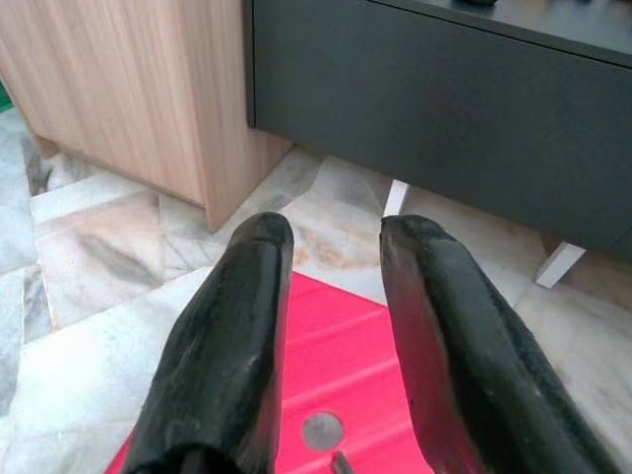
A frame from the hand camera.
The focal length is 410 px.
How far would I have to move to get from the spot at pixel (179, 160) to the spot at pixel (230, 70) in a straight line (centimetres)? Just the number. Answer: 22.2
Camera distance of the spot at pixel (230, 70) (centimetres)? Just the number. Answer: 81.0
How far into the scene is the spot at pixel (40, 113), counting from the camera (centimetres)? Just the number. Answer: 101.1
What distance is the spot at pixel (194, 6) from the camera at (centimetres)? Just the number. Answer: 66.0
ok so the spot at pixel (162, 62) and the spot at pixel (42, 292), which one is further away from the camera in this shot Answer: spot at pixel (42, 292)
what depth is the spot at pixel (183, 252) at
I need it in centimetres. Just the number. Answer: 96.9
